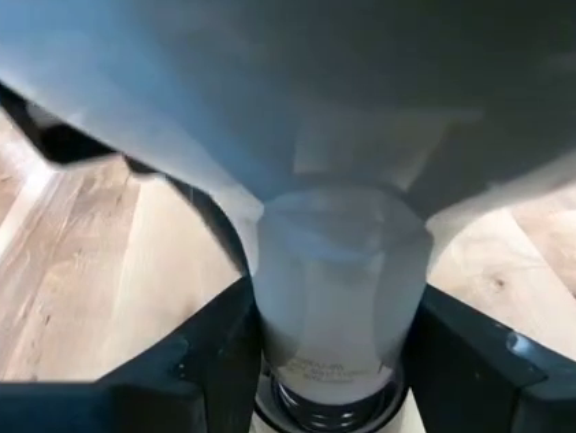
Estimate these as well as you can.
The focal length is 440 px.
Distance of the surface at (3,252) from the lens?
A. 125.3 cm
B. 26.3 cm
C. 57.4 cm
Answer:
B
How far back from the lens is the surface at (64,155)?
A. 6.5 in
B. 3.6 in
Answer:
A
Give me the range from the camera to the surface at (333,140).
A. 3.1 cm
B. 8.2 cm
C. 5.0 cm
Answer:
C
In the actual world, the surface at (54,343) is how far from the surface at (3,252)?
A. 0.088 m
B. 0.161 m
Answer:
A
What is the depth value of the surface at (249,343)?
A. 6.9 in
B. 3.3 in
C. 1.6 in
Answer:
B
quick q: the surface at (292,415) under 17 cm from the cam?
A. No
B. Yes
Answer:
B
